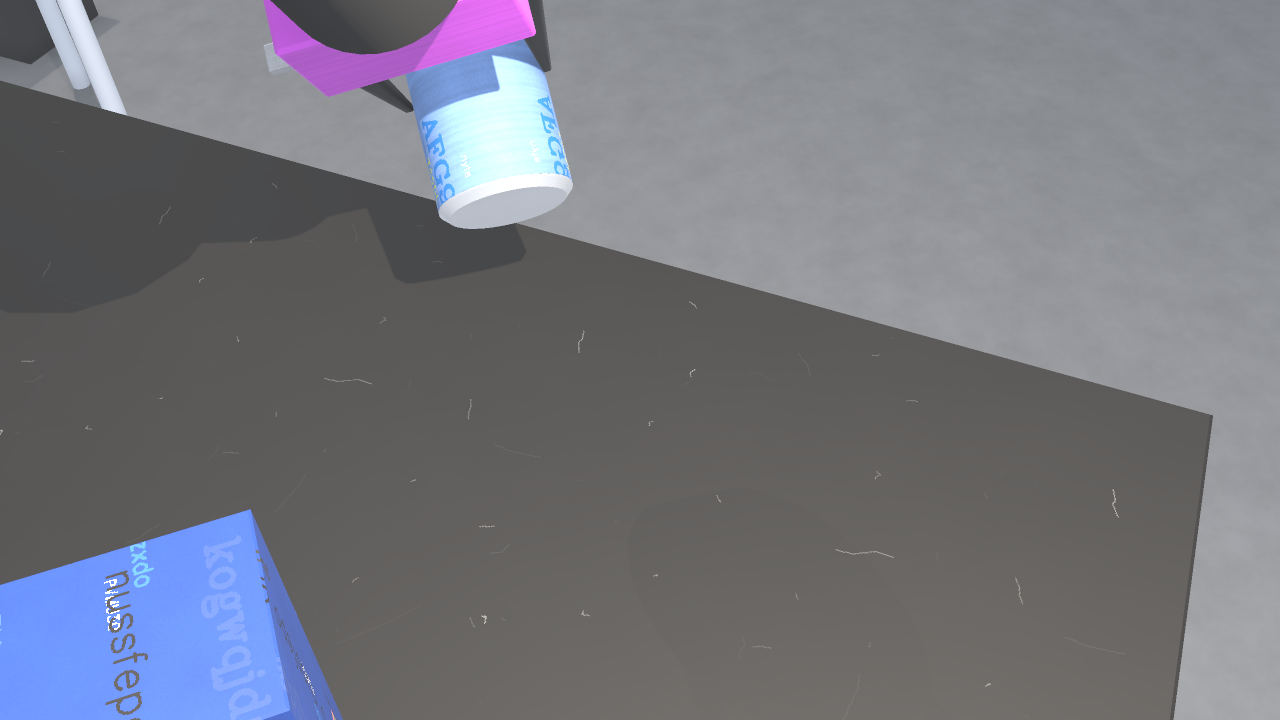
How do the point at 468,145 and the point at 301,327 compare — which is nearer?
the point at 468,145

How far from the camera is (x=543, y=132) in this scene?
21.62 inches

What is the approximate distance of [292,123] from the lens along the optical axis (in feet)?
6.19

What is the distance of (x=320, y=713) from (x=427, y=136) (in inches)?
11.04

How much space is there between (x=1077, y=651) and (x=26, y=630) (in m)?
0.42

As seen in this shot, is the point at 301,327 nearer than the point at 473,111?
No

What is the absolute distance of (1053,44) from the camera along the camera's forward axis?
2.00m

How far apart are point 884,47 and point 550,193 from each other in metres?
1.59

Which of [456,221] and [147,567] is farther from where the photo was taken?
[456,221]

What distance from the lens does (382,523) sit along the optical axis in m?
0.58

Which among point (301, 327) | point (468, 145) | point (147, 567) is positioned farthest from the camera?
point (301, 327)

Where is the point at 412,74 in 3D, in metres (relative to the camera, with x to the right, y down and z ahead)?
(-0.108, -0.135, 0.557)

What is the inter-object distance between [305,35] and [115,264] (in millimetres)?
354

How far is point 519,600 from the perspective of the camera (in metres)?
0.55

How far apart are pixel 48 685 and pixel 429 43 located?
26.1cm

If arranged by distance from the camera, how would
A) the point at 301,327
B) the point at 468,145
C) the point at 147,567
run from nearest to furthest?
the point at 147,567, the point at 468,145, the point at 301,327

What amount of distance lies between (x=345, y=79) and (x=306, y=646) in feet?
0.71

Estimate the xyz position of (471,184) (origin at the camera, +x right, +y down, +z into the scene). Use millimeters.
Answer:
(-77, -80, 536)

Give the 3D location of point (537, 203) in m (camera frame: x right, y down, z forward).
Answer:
(-0.050, -0.076, 0.570)

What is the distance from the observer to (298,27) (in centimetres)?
42.8

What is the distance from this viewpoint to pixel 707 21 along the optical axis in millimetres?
2073

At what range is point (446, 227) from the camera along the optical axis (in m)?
0.73

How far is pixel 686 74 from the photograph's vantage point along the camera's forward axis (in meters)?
1.96
